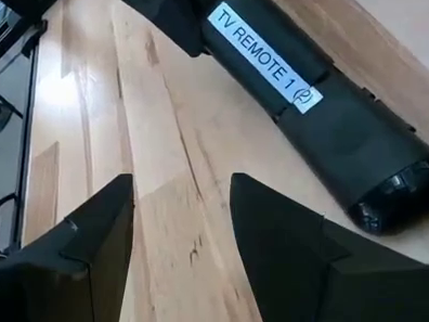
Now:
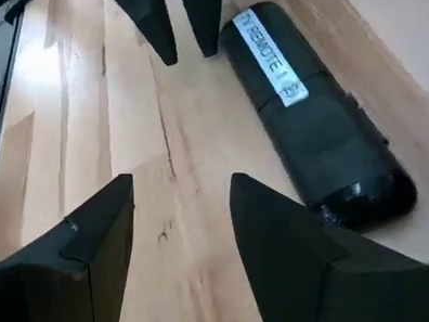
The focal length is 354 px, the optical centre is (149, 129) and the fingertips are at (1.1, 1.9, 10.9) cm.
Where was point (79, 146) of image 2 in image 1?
[104, 170]
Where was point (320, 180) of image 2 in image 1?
[354, 179]
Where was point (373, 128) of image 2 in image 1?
[394, 117]
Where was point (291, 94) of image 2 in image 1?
[306, 100]
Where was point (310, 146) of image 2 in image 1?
[333, 147]
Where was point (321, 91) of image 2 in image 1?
[334, 91]
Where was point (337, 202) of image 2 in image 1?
[377, 197]
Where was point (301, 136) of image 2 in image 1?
[323, 138]
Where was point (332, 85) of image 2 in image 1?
[343, 82]
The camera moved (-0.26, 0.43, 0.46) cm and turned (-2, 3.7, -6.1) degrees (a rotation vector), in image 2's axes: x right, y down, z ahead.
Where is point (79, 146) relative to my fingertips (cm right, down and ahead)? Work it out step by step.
In image 1: (104, 170)
Lens distortion: small
With the camera's turn undone = (104, 170) rotated by (2, -3.7, 6.1) degrees = (77, 152)
Parallax in y = 152 - 146 = 6 px, too small to triangulate
Estimated depth: about 28.0 cm
Right of the camera = (x - centre x) * depth / focal length = (79 - 149) * 28.0 / 354 = -5.5 cm
Down from the camera = (y - centre y) * depth / focal length = (146 - 129) * 28.0 / 354 = 1.3 cm
Offset = (right, down, depth) - fingertips = (-5.5, 1.3, 28.0) - (1.1, 1.9, 10.9) = (-6.6, -0.6, 17.1) cm
Between the fingers? no
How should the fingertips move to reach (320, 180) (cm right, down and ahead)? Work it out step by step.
In image 1: (354, 179)
Lens distortion: small
With the camera's turn undone = (354, 179) rotated by (2, -3.7, 6.1) degrees = (318, 184)
Parallax in y = 184 - 180 = 4 px, too small to triangulate
Estimated depth: about 13.7 cm
Right of the camera = (x - centre x) * depth / focal length = (320 - 149) * 13.7 / 354 = 6.6 cm
Down from the camera = (y - centre y) * depth / focal length = (180 - 129) * 13.7 / 354 = 2.0 cm
Offset = (right, down, depth) - fingertips = (6.6, 2.0, 13.7) - (1.1, 1.9, 10.9) = (5.5, 0.1, 2.8) cm
Between the fingers? no
